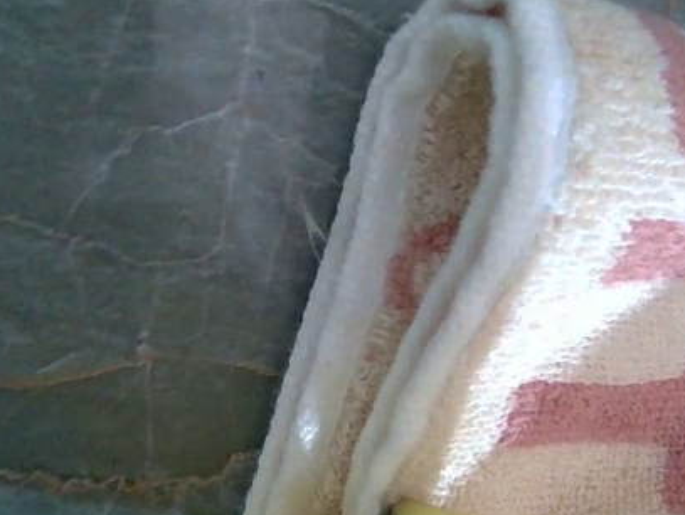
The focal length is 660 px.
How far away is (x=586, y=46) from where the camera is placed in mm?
73

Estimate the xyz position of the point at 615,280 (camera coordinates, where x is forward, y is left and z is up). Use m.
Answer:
(0.086, -0.036, -0.003)

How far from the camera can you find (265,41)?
0.077 meters

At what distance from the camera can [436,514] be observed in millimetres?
86

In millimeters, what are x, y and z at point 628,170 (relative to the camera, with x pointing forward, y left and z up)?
(77, -33, 10)

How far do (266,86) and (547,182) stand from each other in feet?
0.110

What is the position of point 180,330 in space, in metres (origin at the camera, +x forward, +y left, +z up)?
(0.080, 0.020, -0.009)

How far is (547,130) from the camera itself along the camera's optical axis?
70mm

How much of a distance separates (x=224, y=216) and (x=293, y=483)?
3.5 cm

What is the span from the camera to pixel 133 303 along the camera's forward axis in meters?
0.077

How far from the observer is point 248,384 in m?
0.086

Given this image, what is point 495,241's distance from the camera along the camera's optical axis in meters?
0.074

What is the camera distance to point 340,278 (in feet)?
0.273

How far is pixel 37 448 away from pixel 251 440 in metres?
0.026

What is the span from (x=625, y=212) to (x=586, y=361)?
25mm

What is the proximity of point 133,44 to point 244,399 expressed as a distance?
0.146 ft

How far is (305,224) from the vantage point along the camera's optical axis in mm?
84

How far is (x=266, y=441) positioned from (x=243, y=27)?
2.03 inches
